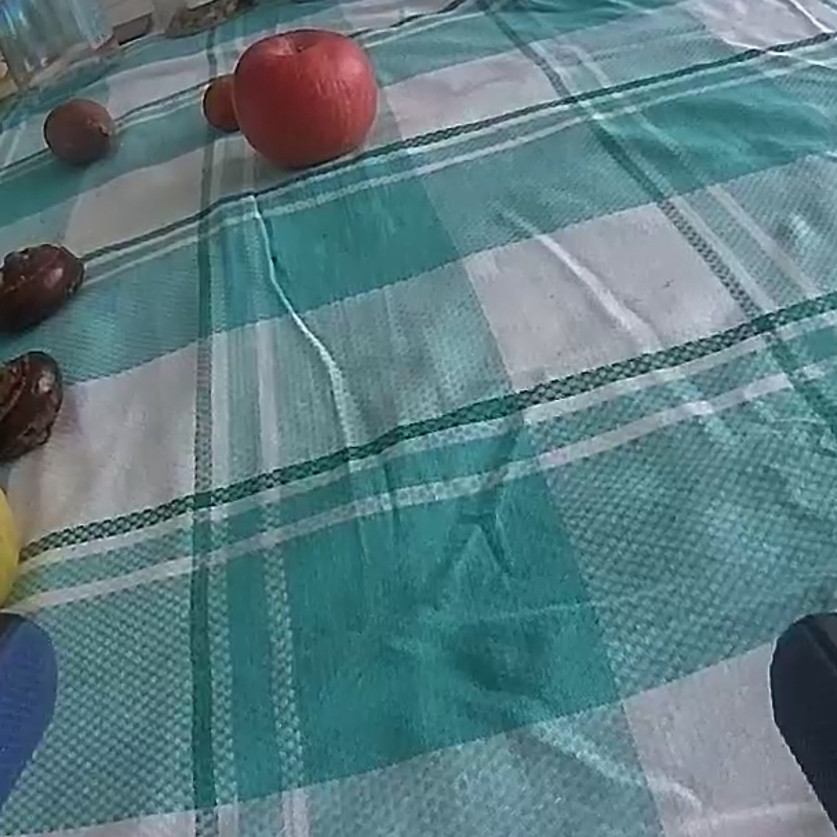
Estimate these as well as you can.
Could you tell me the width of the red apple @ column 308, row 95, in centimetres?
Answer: About 6.4cm
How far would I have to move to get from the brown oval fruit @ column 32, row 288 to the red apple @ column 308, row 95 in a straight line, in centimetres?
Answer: About 14.6cm
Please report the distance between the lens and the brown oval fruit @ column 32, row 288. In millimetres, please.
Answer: About 338mm
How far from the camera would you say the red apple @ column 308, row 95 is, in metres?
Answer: About 0.356m
